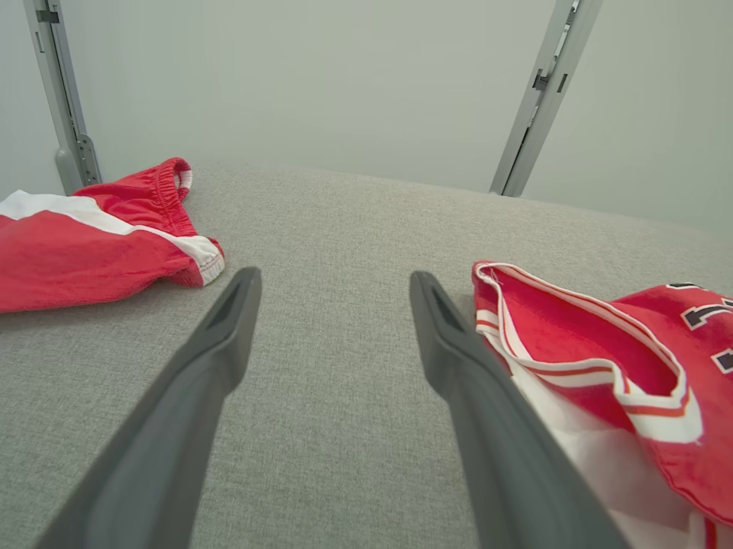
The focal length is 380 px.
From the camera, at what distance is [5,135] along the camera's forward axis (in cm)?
55.0

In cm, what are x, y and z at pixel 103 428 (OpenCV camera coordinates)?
(-13.8, 8.1, 18.1)

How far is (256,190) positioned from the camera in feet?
1.340

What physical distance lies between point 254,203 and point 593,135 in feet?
2.532

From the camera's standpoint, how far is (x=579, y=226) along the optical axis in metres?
0.463

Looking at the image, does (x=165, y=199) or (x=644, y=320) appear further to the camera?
(x=165, y=199)

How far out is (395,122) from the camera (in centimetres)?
80.7

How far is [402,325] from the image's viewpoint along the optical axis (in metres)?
0.269

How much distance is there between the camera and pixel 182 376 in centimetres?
7.0

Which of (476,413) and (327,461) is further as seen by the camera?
(327,461)

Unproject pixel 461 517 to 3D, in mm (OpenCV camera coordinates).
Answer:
(46, 118, 189)

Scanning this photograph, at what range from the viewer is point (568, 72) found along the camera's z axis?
0.754m

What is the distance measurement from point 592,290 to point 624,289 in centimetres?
3.7

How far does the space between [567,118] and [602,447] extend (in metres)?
0.790

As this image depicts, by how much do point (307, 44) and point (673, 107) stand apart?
29.48 inches

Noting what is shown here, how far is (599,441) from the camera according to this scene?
7.78 inches

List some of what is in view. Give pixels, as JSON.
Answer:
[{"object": "garment", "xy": [636, 382]}]
